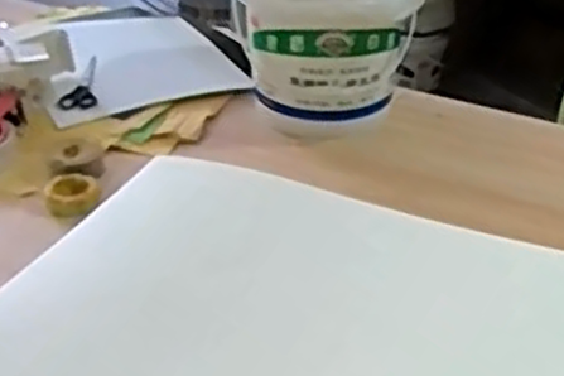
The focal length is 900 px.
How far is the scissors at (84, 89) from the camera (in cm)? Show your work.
Edge pixels: (96, 56), (57, 106)
True size parallel to the image plane ≈ 10.0 cm
Size in pixels = √((96 − 57)² + (106 − 56)²) = 63 px
Distance = focal length × true size / size in pixels = 900 × 10.0 / 63 = 142.9 cm
